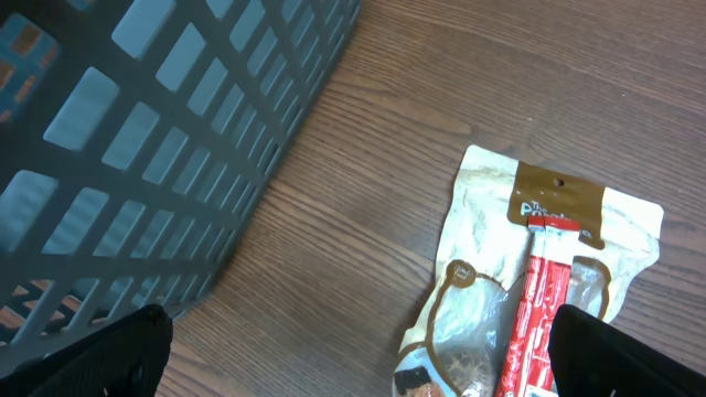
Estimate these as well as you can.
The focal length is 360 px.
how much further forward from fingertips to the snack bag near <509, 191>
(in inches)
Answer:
7.6 in.
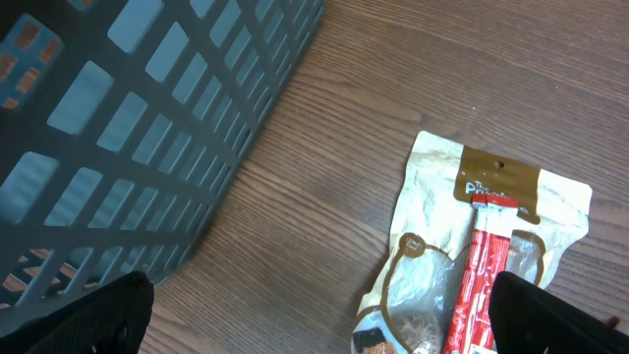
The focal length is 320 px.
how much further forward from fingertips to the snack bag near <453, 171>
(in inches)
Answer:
7.7 in.
